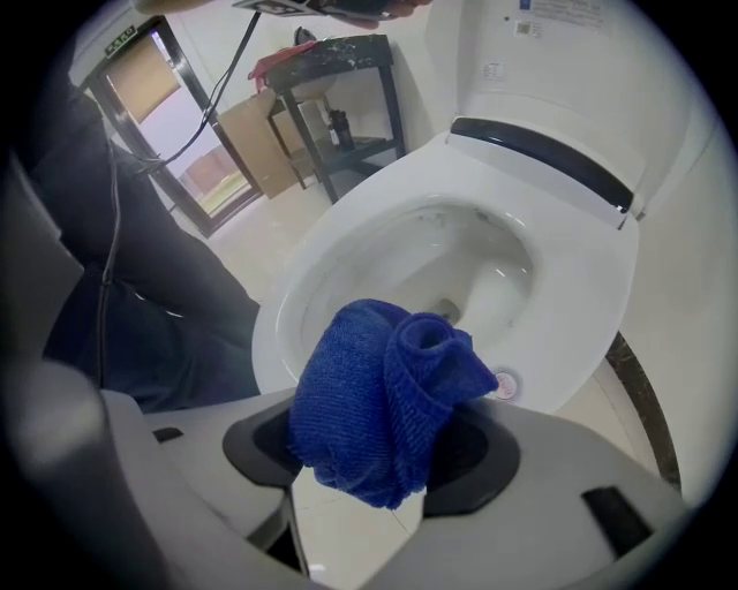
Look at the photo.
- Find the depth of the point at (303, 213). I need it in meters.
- I'd estimate 1.283 meters.
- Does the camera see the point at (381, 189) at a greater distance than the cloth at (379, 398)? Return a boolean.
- true
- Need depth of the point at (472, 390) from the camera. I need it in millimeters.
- Estimated at 63 millimeters.
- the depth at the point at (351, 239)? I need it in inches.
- 8.6 inches.
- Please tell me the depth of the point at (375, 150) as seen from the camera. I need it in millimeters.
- I'd say 734 millimeters.
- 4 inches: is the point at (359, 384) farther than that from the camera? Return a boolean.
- false
